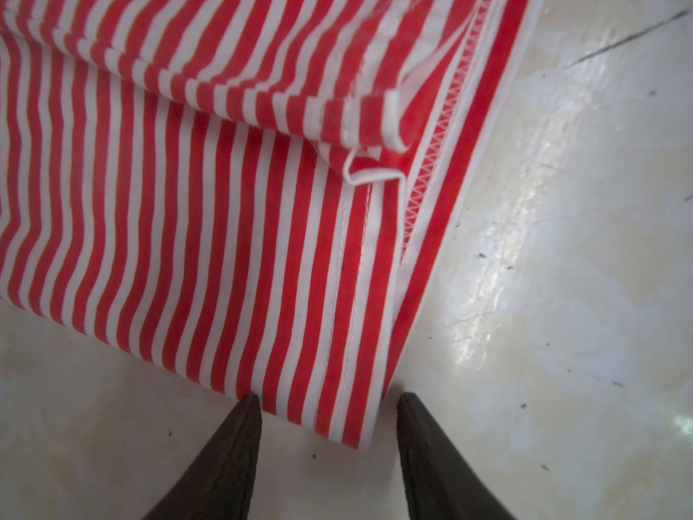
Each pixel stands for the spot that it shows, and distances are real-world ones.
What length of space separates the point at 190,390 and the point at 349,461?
0.07 meters

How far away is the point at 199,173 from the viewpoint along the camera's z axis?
0.09 m

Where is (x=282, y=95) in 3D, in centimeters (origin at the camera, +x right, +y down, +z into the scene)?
(-1.5, -3.6, 6.6)

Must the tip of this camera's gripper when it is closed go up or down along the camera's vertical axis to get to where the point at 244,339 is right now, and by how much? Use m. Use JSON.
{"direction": "up", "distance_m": 0.023}

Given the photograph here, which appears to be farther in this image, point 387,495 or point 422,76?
point 387,495

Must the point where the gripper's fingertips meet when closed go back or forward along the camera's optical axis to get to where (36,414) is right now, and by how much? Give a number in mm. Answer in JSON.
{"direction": "forward", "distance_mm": 20}

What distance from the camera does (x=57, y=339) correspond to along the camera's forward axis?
0.360 ft

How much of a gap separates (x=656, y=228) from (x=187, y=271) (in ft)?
0.47

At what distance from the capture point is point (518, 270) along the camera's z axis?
0.09 metres

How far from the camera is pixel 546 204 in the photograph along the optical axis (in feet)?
0.29

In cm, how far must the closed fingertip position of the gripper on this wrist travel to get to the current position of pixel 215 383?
3.9

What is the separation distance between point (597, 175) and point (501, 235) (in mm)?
29

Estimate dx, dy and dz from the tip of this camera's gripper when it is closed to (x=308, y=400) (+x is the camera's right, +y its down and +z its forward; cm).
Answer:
(-0.5, -0.4, 0.2)

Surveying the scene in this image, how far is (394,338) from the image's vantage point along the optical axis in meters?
0.10

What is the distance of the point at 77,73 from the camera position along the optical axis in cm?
8.8

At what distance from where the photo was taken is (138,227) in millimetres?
96

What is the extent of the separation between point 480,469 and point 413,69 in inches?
4.62

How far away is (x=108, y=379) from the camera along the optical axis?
0.11 meters

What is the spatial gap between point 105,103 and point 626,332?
0.18 m

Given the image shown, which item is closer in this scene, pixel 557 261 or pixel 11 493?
pixel 557 261

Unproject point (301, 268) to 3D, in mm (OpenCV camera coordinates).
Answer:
(-15, 2, 93)

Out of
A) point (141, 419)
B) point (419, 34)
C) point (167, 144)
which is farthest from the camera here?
point (141, 419)

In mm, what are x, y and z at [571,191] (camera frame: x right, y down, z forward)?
(64, -18, 88)

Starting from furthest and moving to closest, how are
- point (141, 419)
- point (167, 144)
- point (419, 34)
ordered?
1. point (141, 419)
2. point (167, 144)
3. point (419, 34)

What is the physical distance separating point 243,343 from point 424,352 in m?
0.06

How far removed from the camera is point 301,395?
0.10 m
